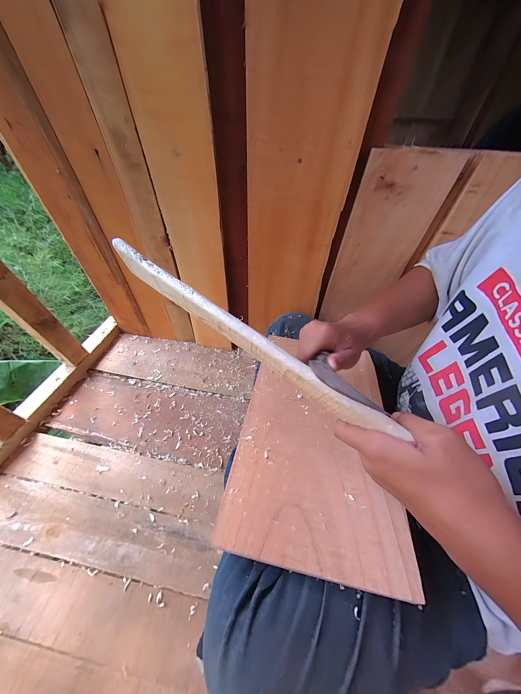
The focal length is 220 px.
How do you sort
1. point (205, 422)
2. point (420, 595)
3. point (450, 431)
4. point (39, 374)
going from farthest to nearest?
point (39, 374)
point (205, 422)
point (420, 595)
point (450, 431)

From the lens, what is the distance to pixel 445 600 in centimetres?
24.7

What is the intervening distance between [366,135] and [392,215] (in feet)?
0.398

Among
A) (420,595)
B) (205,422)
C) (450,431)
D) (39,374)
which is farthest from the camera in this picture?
(39,374)

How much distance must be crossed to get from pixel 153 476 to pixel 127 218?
0.536m

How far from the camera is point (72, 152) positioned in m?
0.371

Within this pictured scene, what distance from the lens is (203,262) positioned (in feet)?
1.549

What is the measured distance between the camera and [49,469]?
464 millimetres

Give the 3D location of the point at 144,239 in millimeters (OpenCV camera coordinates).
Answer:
(-248, -230, 468)

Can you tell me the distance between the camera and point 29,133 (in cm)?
36.2

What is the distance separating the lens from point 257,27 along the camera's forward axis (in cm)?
28.4

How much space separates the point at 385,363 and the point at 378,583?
1.122 feet

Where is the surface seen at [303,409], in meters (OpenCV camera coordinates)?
(0.066, 0.095, 0.335)

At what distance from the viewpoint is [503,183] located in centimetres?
31.7

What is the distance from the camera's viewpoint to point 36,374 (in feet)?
4.228

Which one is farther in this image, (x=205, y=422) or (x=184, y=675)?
(x=205, y=422)

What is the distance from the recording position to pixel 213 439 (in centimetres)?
52.0

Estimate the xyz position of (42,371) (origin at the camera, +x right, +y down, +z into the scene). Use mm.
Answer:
(-1305, 146, 1314)

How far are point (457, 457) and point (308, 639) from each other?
8.23 inches

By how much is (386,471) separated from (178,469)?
1.429ft

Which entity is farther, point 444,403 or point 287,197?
point 287,197

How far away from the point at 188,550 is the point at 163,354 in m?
0.472

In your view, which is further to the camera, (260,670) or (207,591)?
(207,591)
